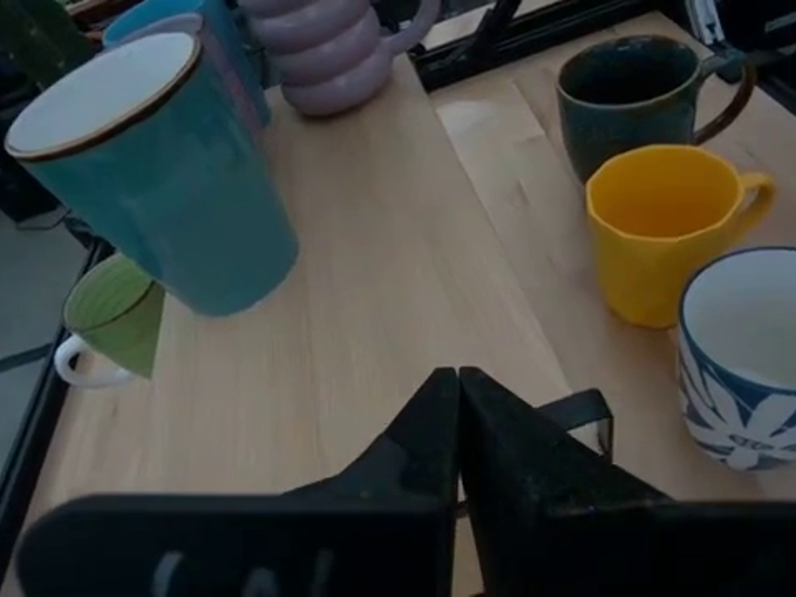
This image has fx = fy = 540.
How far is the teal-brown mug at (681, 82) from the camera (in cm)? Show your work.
Actual span ≈ 14.0 cm
Edge pixels: (562, 122), (747, 61)
Span in pixels = √((747 - 562)² + (122 - 61)²) = 195 px
Depth = focal length · actual span / span in pixels = 540 · 14.0 / 195 = 38.8 cm
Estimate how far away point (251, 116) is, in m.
0.362
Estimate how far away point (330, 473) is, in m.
0.204
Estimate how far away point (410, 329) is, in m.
0.243
